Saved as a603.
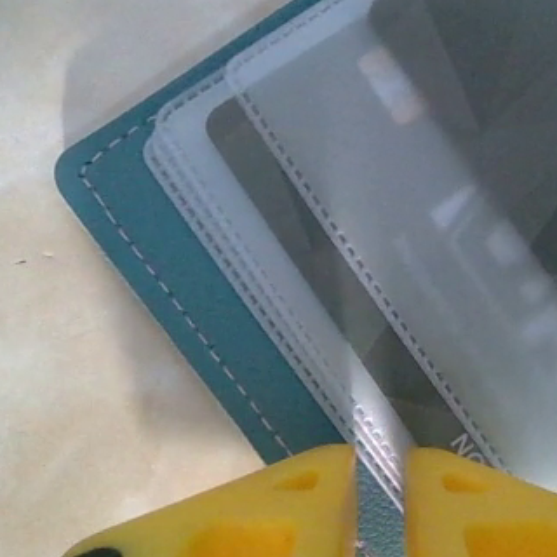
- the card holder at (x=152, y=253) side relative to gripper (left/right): left
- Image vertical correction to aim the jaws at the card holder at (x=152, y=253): up
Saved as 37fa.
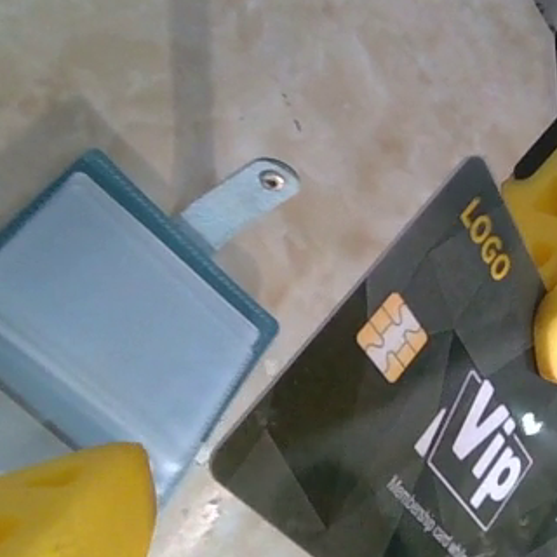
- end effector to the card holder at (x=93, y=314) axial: 0.128 m
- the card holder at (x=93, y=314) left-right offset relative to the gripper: left 0.098 m
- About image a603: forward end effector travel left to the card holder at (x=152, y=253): 0.012 m
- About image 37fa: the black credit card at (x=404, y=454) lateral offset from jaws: right 0.003 m
